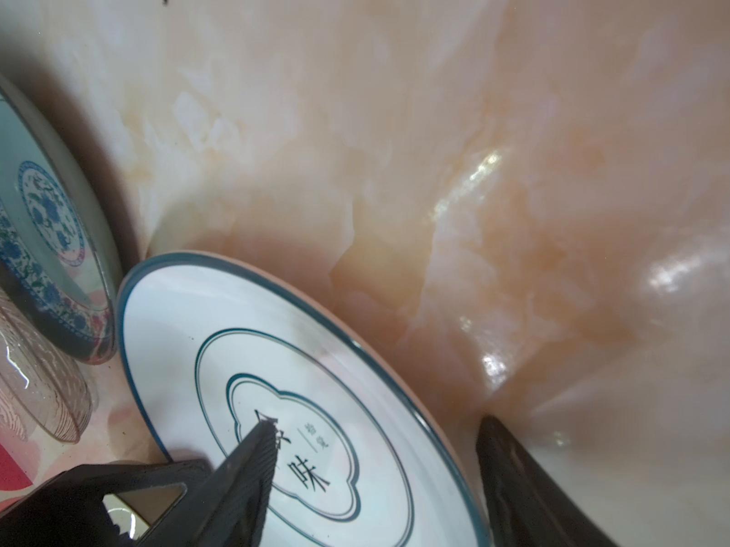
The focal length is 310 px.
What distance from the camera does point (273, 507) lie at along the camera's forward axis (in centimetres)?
17.8

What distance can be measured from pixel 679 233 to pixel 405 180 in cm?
5.7

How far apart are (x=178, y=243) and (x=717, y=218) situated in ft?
0.536

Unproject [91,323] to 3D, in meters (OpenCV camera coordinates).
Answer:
(-0.155, 0.026, 0.180)

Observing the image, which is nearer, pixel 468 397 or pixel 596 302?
pixel 596 302

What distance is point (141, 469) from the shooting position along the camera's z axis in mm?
182

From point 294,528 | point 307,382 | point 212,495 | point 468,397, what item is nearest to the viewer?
point 212,495

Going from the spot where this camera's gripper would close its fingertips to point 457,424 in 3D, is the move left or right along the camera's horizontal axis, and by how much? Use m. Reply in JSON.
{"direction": "right", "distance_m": 0.028}

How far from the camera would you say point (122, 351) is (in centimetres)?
17.7

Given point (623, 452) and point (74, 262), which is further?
point (74, 262)

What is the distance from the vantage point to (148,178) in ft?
0.408

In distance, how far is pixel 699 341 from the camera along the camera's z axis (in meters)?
0.063

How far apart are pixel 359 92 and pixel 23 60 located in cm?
16.1

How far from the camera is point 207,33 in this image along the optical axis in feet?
0.290

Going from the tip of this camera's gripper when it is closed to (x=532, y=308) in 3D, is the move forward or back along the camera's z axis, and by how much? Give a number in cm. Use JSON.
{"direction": "back", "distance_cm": 2.0}

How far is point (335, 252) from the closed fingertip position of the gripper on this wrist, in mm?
54

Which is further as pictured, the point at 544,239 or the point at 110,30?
the point at 110,30

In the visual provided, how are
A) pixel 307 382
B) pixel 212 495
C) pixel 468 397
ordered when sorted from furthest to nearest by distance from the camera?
pixel 307 382 > pixel 468 397 > pixel 212 495

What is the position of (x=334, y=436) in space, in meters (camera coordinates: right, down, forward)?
(-0.012, 0.062, 0.127)

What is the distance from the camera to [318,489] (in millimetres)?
153

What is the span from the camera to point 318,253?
10.0 cm

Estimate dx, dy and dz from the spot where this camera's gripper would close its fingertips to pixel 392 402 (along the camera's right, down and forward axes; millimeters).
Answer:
(6, -8, 3)

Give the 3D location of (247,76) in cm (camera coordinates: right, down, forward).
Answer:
(-3.4, -5.3, 8.8)

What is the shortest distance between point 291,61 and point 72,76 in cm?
10.7

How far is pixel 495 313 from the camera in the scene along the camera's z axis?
8.1cm

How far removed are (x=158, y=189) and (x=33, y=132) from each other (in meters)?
0.046

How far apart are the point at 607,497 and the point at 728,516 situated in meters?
0.024
